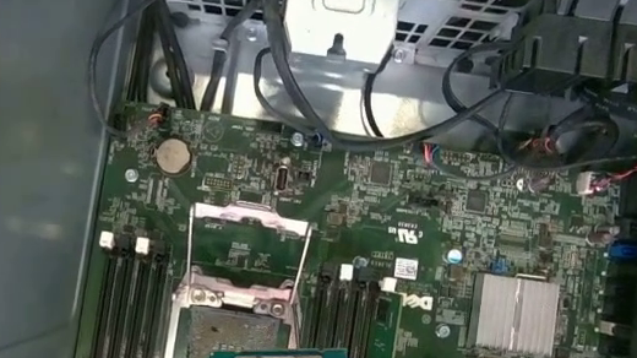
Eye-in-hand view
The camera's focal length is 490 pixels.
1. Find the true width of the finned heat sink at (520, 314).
47 mm.
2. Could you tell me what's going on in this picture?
This is a view inside a computer or server case, with a motherboard covered in chips, slots and connectors. Dark cables run across the top, and a metal socket frame sits between banks of memory slots. A finned heat sink is at the lower right.
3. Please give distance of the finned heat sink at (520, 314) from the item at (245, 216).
165 mm.
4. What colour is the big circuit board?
The circuit board is green.
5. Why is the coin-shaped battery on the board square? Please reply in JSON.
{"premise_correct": false, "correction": "The coin-shaped battery is round, not square."}
